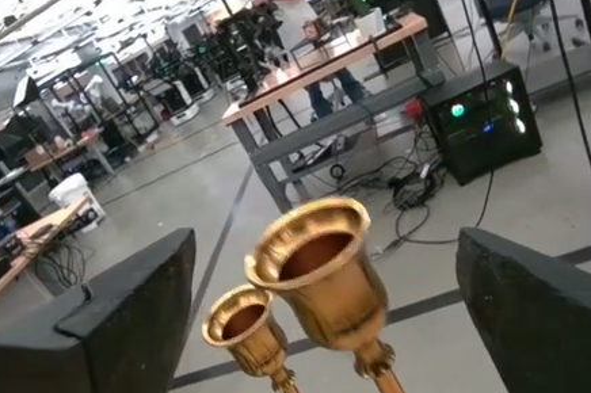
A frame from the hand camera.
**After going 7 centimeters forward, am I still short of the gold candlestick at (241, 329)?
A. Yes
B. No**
B

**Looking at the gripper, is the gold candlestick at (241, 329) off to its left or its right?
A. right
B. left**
B

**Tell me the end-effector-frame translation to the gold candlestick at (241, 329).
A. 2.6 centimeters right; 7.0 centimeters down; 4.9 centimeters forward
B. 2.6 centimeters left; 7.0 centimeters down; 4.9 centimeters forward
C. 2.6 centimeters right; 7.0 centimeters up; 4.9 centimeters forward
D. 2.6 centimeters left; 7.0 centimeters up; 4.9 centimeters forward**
B

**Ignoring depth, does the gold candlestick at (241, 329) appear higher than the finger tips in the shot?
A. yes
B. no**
B

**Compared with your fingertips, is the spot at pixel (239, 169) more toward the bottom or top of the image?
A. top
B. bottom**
A

